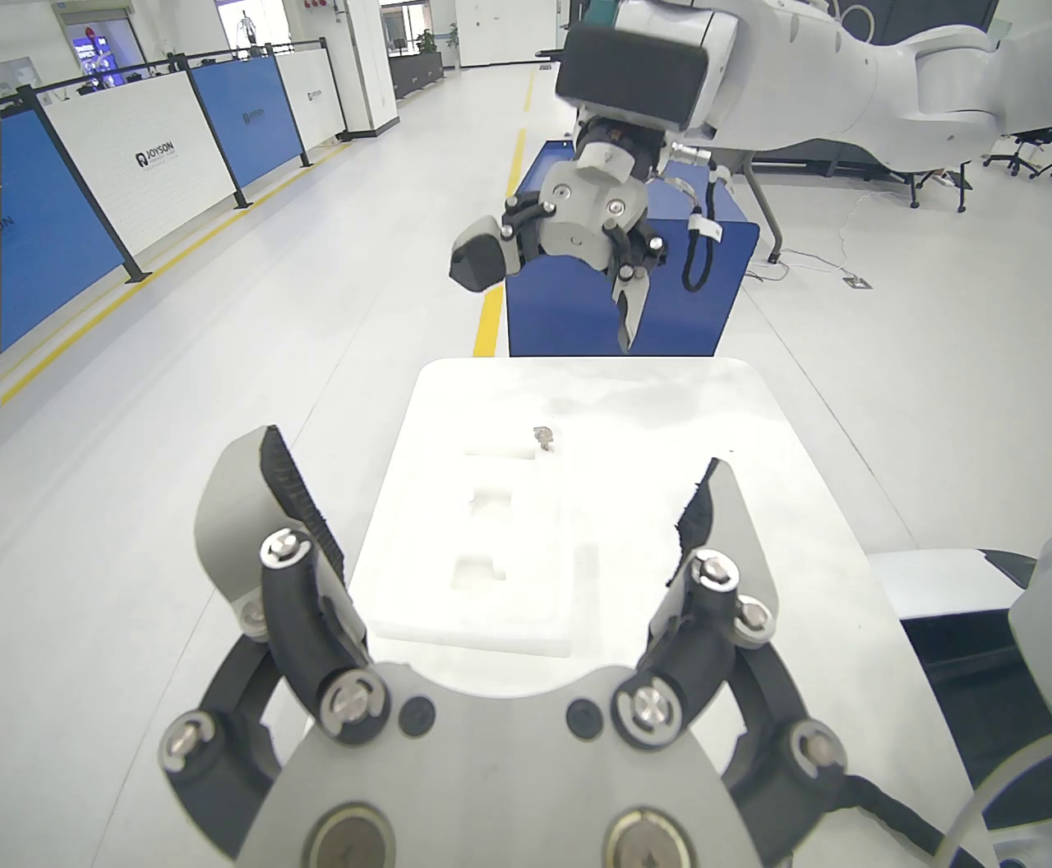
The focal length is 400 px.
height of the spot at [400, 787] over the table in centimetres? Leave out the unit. 35.9
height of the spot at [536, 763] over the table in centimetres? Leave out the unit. 35.8
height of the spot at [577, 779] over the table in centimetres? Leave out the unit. 35.8
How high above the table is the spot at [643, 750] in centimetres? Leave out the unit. 35.7
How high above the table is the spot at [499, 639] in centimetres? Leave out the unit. 3.0
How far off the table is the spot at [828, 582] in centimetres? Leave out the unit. 0.0
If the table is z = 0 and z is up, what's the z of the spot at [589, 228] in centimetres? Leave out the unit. 33.5
